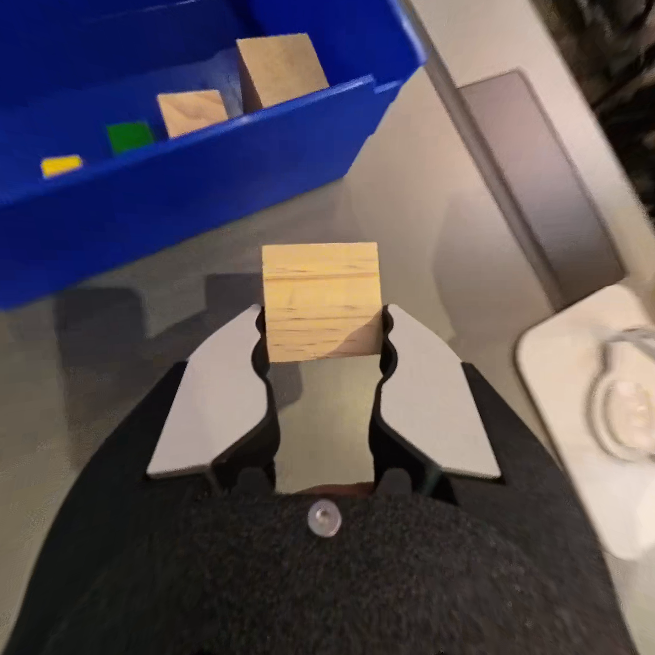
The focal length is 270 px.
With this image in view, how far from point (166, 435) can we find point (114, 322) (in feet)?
0.552

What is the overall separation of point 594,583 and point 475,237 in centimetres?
27.2

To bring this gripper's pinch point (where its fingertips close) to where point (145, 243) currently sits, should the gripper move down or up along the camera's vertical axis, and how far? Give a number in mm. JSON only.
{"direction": "up", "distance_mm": 45}

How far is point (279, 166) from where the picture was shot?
170 millimetres

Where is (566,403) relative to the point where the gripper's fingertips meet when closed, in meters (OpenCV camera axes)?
(0.224, 0.081, 0.114)

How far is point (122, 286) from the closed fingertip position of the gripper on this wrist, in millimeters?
155

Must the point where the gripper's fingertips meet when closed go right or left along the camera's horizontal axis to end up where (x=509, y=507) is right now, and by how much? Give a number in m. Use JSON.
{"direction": "right", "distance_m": 0.037}

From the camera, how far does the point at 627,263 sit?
0.301 metres

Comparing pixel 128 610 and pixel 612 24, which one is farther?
pixel 612 24

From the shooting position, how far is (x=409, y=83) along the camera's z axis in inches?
10.64

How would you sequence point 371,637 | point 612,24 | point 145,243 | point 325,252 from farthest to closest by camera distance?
point 612,24, point 145,243, point 325,252, point 371,637

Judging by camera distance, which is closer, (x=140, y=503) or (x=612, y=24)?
(x=140, y=503)

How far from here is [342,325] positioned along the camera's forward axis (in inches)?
4.69

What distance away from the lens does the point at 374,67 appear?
0.555 ft

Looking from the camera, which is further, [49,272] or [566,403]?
[566,403]

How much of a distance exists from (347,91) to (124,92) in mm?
191

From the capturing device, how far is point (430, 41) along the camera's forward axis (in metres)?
0.282

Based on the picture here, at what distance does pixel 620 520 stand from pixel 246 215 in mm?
427

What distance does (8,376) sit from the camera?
0.573ft

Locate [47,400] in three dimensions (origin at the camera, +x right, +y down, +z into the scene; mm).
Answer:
(-180, 47, 177)

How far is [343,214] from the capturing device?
0.239m

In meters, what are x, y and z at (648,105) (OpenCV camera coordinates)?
(1.409, -0.976, 1.207)

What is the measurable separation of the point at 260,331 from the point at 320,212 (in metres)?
0.159

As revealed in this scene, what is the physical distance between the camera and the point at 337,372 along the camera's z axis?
0.723 ft

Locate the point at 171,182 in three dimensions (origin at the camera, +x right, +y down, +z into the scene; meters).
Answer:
(-0.076, -0.071, 0.134)

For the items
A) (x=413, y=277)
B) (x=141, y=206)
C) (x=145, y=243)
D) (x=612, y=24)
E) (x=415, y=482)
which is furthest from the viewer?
(x=612, y=24)

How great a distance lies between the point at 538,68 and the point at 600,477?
1.422 feet
